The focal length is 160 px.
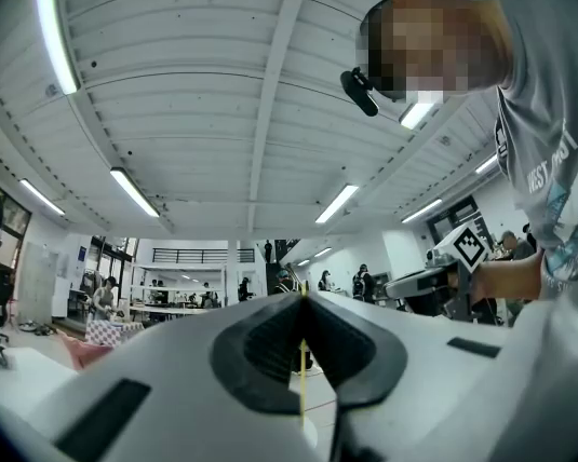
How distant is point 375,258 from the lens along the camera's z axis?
3.666 metres

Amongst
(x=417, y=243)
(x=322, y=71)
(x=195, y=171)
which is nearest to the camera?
(x=322, y=71)

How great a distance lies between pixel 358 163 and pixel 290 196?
1159 millimetres

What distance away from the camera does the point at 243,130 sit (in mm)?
1363

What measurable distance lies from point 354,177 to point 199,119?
6.872 ft

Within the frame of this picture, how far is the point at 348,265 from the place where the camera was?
4496mm

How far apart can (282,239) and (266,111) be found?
112.39 inches

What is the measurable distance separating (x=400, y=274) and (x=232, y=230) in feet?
12.750

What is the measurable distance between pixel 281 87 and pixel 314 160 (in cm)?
95.6

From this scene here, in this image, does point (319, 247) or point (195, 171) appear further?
point (319, 247)

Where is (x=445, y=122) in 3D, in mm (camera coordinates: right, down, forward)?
(1696, -1160, 1094)

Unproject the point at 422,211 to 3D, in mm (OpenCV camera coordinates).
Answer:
(2855, -380, 2844)

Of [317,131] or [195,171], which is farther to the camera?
[195,171]

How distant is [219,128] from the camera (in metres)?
1.312

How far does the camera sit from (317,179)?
223.2 cm

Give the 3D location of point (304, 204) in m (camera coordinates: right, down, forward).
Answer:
(0.265, -0.466, 2.847)

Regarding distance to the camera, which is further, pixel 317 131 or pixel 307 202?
pixel 307 202

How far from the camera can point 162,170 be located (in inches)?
65.19

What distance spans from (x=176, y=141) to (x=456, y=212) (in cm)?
578.3

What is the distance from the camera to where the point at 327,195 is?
106.26 inches

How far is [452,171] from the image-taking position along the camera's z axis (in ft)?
7.085

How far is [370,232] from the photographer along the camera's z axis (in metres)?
3.831

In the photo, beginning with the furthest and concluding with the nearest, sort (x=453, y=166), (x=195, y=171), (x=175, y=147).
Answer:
(x=453, y=166) > (x=195, y=171) > (x=175, y=147)
